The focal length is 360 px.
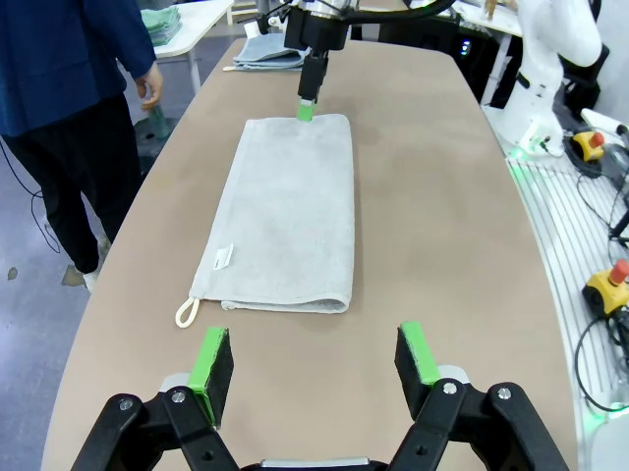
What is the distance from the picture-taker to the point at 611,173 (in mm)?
780

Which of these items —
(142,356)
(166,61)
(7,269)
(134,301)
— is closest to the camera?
(142,356)

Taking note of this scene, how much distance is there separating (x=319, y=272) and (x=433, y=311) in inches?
5.57

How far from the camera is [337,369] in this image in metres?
0.35

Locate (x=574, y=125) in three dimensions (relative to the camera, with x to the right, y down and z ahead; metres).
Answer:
(2.258, -1.018, 2.370)

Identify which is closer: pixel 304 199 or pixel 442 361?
pixel 442 361

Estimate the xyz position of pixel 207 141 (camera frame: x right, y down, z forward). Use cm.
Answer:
(-17.7, -17.1, 57.1)

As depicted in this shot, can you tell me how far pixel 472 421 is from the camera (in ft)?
0.30

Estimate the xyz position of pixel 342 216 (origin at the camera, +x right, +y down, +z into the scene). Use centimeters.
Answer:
(3.9, -3.5, 46.4)

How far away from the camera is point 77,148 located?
71.1 cm

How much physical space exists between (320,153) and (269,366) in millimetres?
341

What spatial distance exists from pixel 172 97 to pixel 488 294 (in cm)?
253.8

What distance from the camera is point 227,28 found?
3227 mm

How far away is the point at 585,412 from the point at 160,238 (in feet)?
2.34

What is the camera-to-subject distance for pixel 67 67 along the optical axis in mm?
565

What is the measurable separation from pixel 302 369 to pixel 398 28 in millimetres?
1868

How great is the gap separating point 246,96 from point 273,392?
557 millimetres

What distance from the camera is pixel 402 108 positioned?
648 millimetres

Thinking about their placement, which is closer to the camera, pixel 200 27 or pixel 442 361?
pixel 442 361

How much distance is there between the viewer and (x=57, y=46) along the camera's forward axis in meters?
0.52

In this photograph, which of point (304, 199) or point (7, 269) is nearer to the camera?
point (304, 199)

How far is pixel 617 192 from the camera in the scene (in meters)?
0.75

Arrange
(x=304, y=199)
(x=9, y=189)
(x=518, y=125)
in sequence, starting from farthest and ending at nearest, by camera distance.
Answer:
(x=9, y=189) > (x=518, y=125) > (x=304, y=199)
